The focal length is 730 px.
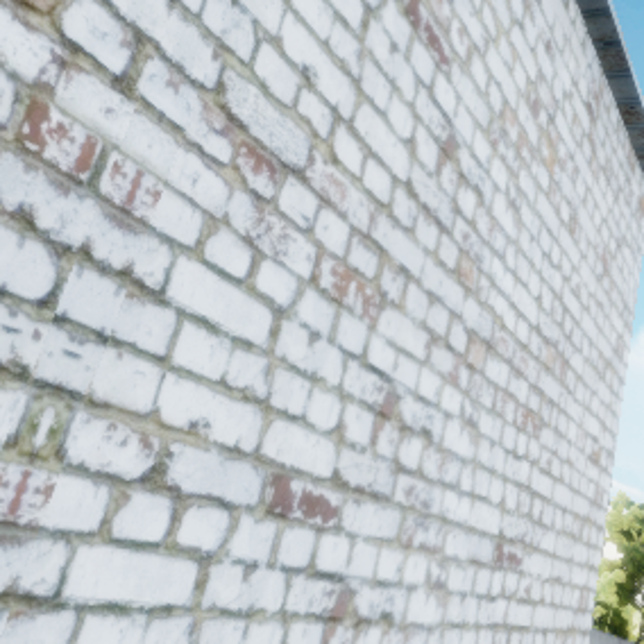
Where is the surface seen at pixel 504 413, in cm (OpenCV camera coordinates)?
(164, 79, 702)

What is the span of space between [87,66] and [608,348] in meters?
8.83

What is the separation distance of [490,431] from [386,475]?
1891 mm

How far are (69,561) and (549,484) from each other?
21.1 feet

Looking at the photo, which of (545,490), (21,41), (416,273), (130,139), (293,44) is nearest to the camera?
(21,41)

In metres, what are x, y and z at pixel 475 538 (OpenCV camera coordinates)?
(1.27, 1.80, 6.67)

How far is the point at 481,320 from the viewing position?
6.36 metres

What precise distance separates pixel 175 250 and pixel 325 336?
1.37 m

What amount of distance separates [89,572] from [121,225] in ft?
4.72

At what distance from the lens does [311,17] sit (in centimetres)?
388

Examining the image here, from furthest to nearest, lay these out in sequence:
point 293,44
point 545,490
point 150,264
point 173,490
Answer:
point 545,490 → point 293,44 → point 173,490 → point 150,264

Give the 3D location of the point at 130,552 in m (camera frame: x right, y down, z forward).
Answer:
(-0.85, 0.98, 3.26)

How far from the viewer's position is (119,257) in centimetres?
297

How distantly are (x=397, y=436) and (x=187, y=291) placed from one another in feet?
7.97

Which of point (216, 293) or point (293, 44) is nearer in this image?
point (216, 293)

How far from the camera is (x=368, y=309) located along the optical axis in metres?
4.75

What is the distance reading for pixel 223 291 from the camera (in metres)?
3.55

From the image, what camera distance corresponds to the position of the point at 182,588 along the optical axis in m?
3.58

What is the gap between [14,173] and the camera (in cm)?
251

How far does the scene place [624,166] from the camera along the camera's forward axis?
10.1 metres

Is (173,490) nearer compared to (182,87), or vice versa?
(182,87)

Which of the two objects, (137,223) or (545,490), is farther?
(545,490)

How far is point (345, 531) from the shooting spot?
4809 mm
